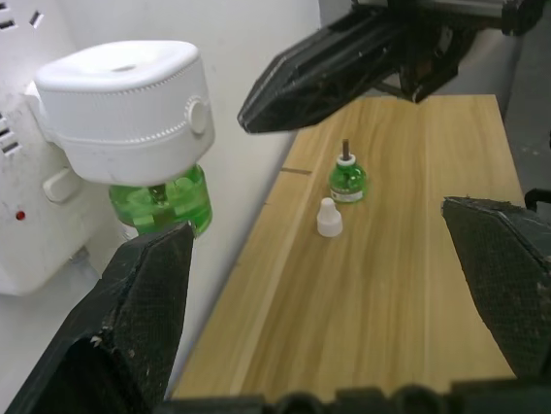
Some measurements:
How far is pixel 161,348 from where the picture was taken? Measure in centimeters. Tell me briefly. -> Looks like 8 centimetres.
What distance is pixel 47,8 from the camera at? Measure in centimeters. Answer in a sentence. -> Pixel 47,8 sits about 15 centimetres away.
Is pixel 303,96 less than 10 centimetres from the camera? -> No.
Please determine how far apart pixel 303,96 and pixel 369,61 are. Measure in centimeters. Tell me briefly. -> 3 centimetres
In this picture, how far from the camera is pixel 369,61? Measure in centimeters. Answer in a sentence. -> It's about 15 centimetres away.
